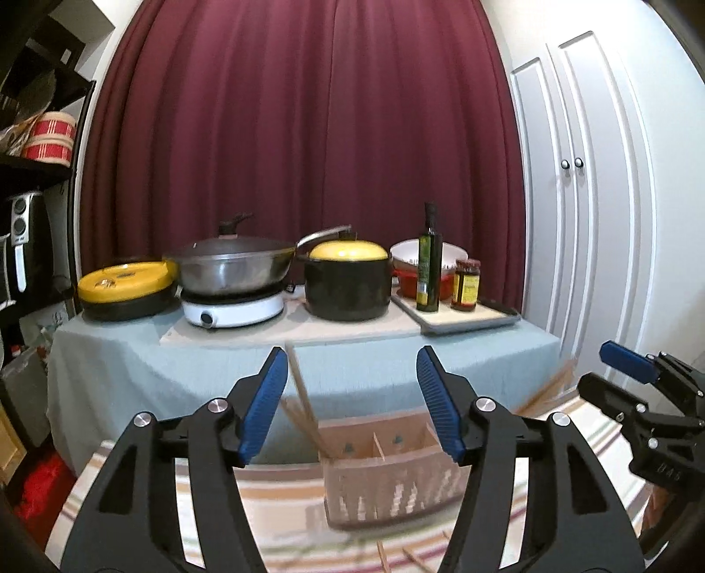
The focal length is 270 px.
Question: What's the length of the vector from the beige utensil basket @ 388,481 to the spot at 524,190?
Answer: Roughly 1101 mm.

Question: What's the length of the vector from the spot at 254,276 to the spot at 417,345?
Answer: Roughly 364 mm.

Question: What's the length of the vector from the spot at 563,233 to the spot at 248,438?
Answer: Roughly 1122 mm.

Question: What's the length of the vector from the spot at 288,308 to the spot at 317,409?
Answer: Roughly 315 mm.

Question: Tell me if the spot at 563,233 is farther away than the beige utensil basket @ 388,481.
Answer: Yes.

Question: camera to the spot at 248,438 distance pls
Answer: I'd say 68 mm.

